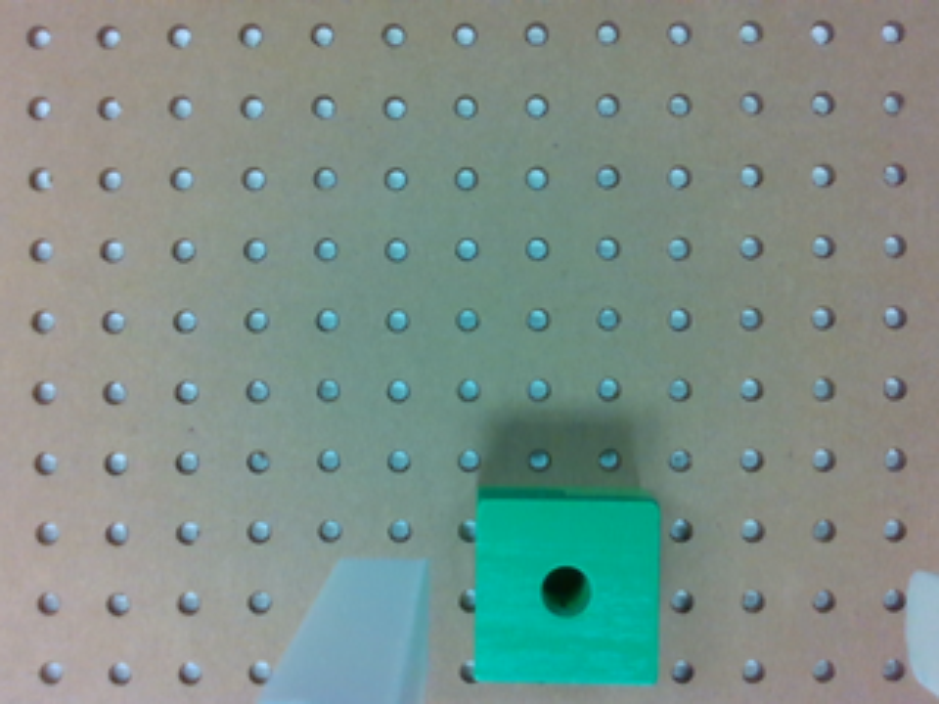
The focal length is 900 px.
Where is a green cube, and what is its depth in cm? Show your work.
Location: (564, 555)
Edges: (476, 588), (655, 588)
Size in the image = 655 - 476 = 179 px
True size ≈ 5.9 cm
Distance = focal length * true size / size in the image = 900 * 5.9 / 179 = 29.7 cm
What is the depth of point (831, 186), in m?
0.324
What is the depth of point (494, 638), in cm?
29.7
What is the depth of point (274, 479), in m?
0.327
